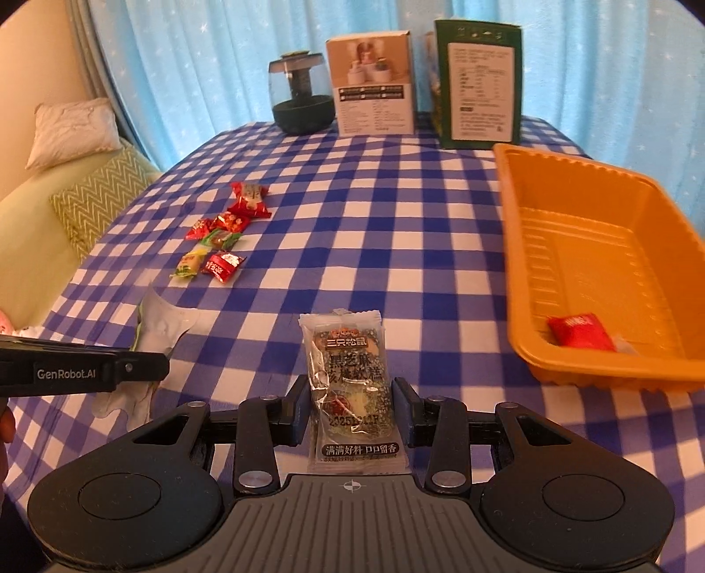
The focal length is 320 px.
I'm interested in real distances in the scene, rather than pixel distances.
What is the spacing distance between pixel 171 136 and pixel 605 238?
1.454m

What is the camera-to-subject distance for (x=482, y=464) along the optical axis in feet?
0.492

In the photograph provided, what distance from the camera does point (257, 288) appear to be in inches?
11.27

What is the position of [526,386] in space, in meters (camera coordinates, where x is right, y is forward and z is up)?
(0.113, 0.188, -0.053)

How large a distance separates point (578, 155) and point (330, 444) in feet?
1.845

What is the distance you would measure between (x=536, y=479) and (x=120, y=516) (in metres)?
0.078

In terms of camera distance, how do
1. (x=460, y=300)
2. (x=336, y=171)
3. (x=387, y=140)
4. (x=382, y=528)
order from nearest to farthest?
(x=382, y=528)
(x=460, y=300)
(x=336, y=171)
(x=387, y=140)

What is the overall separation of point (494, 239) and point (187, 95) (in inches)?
47.48

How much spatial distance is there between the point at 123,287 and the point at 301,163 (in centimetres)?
30.6

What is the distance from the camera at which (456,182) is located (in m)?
0.366

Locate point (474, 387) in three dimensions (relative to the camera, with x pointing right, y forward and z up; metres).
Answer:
(0.078, 0.196, -0.052)

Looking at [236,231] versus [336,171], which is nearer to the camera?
[236,231]

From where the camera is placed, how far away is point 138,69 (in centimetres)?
86.7

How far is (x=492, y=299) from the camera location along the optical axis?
0.797ft

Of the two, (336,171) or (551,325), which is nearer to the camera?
(551,325)

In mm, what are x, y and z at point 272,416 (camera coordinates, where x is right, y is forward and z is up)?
(-23, 91, -33)

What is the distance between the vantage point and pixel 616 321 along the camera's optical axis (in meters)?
0.208

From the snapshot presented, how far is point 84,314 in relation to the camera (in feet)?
0.982

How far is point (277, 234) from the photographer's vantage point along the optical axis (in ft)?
1.114

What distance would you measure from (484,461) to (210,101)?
1206mm

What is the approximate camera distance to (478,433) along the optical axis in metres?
0.083

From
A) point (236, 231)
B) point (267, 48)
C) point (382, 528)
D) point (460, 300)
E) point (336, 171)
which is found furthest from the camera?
point (267, 48)

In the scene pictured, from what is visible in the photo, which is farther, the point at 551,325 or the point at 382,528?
the point at 551,325
